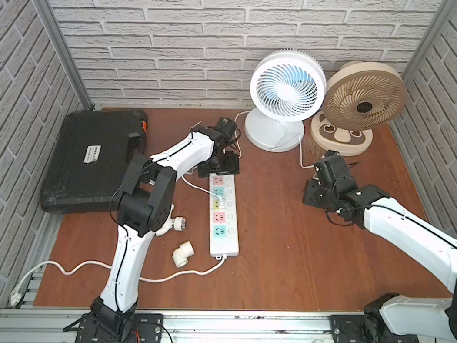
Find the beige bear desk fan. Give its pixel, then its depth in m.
(360, 99), 0.923 m
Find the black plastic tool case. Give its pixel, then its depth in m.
(96, 157), 0.986 m
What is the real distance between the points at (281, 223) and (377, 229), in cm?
39.7
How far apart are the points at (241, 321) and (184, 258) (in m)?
0.210
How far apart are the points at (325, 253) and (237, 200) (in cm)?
28.9
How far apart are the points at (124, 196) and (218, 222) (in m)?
0.369
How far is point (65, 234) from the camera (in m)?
0.910
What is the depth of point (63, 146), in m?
1.016
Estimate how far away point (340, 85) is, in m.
0.911
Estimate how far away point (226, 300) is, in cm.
80.4
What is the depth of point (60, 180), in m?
0.931
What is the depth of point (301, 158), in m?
1.061
